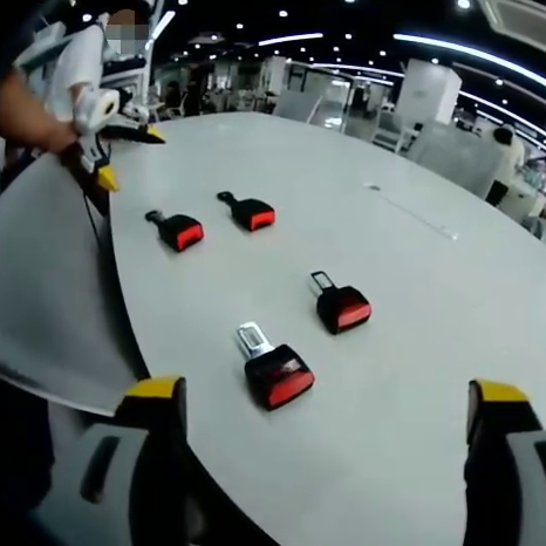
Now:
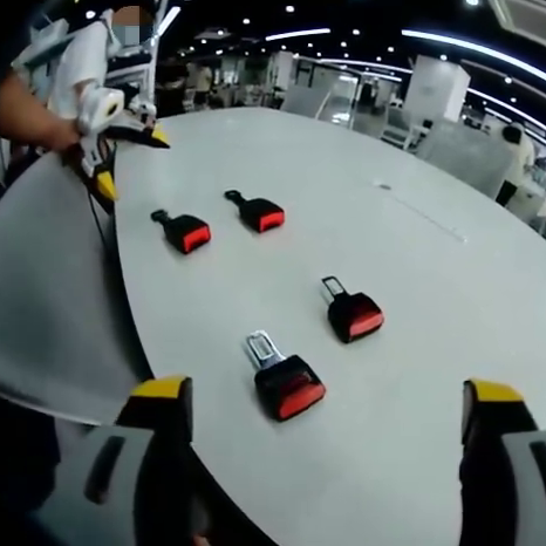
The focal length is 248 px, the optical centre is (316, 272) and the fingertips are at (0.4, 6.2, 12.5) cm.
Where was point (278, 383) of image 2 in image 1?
[267, 372]
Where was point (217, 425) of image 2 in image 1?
[208, 416]
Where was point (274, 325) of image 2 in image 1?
[264, 318]
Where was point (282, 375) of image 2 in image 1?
[272, 364]
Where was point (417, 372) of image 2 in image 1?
[407, 363]
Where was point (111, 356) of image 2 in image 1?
[106, 349]
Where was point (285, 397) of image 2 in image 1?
[274, 385]
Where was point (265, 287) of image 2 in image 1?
[255, 282]
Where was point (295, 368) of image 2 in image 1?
[284, 357]
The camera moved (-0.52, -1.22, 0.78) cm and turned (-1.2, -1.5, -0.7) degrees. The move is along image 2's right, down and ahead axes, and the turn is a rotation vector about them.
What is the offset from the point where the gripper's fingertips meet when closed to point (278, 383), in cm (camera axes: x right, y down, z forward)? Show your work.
Same point in image 1: (267, 372)
Lens distortion: too large to triangulate
Estimated depth ≈ 18.8 cm
Right of the camera ≈ -3.2 cm
Down from the camera ≈ 9.2 cm
From the fingertips = (right, down, depth) - fingertips = (-3.2, 9.2, 18.8) - (0.4, 6.2, 12.5) = (-3.6, 3.0, 6.3) cm
Between the fingers? no
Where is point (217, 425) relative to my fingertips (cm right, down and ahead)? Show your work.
Same point in image 1: (208, 416)
Lens distortion: too large to triangulate
Estimated depth ≈ 16.8 cm
Right of the camera ≈ -8.4 cm
Down from the camera ≈ 13.0 cm
From the fingertips = (right, down, depth) - fingertips = (-8.4, 13.0, 16.8) - (0.4, 6.2, 12.5) = (-8.8, 6.8, 4.3) cm
Between the fingers? no
